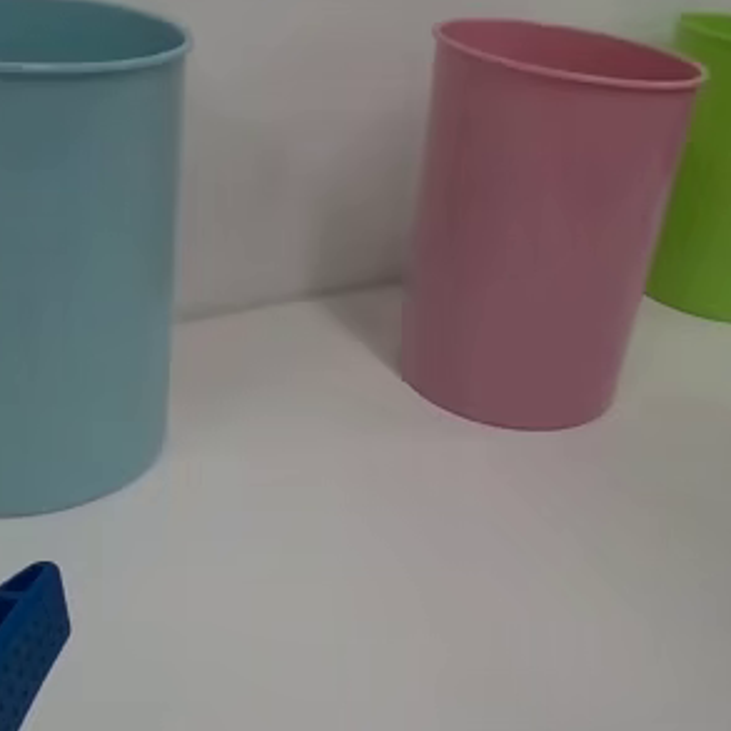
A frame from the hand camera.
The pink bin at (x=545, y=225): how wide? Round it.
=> Approximately 0.13 metres.
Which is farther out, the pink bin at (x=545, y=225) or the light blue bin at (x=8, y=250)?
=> The pink bin.
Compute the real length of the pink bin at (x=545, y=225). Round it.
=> Approximately 0.26 metres.
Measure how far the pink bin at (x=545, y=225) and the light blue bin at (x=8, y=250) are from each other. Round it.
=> Approximately 0.26 metres.
